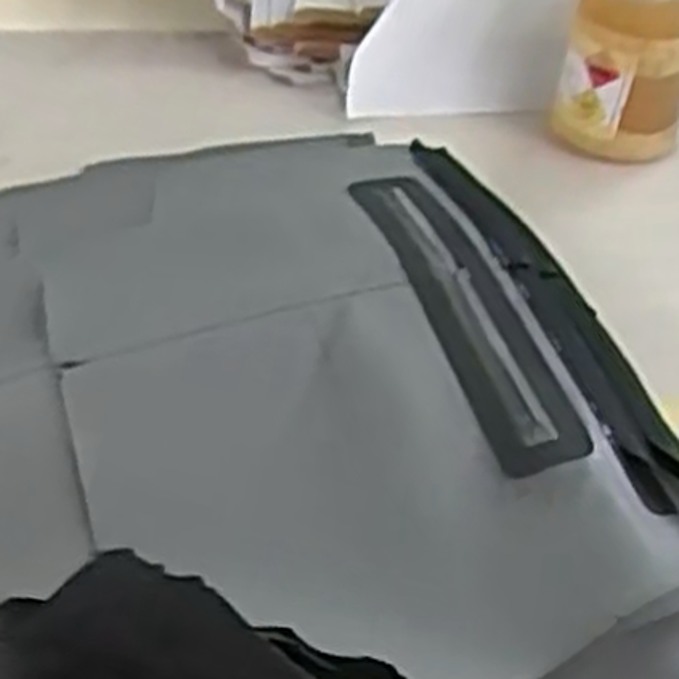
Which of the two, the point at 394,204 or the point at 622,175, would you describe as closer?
the point at 394,204

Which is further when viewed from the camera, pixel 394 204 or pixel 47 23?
pixel 47 23

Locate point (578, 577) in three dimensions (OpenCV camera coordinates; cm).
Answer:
(6.7, 6.6, 33.4)

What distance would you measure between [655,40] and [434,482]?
1.057 feet

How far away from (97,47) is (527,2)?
0.801 ft

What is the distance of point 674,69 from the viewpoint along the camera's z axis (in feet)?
1.974

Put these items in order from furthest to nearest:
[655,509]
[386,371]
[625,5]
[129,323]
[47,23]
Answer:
[47,23], [625,5], [129,323], [386,371], [655,509]

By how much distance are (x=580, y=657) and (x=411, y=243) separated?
17.3 cm

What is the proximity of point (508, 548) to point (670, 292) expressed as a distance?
220 millimetres

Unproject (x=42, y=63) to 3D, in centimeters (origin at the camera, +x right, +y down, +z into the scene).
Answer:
(-16.2, -15.1, 69.5)

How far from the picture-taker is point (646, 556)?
33.5 cm

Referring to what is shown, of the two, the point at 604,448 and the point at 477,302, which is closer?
the point at 604,448

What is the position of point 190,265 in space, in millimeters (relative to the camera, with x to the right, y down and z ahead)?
(-55, -27, 459)

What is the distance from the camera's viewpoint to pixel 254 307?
0.420 m

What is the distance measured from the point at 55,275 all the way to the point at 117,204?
0.051 metres

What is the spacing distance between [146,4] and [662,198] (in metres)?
0.330

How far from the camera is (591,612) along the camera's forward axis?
327 millimetres

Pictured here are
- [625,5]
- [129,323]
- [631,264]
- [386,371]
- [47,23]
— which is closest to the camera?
[386,371]

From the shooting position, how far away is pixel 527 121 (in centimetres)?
66.2

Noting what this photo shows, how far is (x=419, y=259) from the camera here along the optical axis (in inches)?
17.02

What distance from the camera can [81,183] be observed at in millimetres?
535

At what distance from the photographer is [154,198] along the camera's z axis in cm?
51.1

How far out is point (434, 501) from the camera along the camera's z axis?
35.8cm
